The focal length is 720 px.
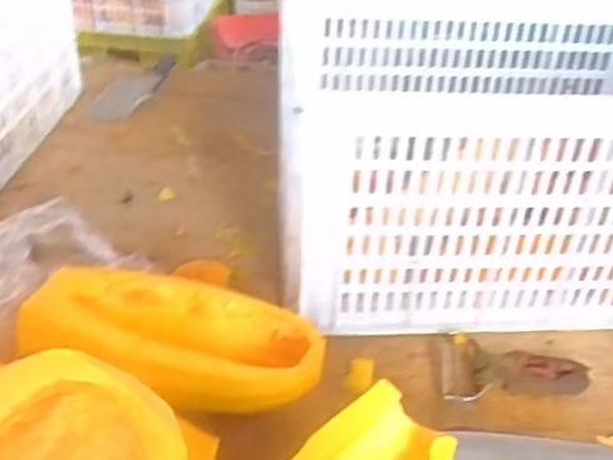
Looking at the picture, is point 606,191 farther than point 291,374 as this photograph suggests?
Yes

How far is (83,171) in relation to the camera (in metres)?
1.08

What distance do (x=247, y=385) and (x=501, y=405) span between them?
273 mm

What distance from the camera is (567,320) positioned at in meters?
0.81

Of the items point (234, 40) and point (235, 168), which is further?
point (234, 40)

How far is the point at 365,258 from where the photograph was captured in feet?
2.45

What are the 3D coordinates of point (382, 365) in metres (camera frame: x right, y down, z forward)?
(0.082, 0.146, 0.777)

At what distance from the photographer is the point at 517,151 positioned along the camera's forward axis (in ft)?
2.23

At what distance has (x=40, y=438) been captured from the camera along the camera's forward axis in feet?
1.20

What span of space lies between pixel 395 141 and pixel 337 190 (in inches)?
2.88

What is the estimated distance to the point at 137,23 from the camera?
1744 millimetres

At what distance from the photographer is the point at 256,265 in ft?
2.88

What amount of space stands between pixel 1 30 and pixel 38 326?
51.3cm

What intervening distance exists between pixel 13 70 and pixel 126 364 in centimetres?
59.6

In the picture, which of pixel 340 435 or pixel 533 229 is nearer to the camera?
pixel 340 435

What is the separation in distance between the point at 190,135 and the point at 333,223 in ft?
1.70

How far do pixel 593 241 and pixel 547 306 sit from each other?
3.68 inches

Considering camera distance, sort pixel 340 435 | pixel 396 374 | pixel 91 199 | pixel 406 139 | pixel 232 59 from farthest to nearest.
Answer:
pixel 232 59
pixel 91 199
pixel 396 374
pixel 406 139
pixel 340 435

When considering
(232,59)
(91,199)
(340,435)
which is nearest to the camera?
(340,435)

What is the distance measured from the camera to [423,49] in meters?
0.98

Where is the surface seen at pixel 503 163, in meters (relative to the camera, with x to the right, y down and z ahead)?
(0.189, -0.064, 0.684)

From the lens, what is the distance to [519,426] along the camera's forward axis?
71.5 centimetres

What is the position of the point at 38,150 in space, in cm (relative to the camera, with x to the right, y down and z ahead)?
(-41.1, -12.1, 111.8)
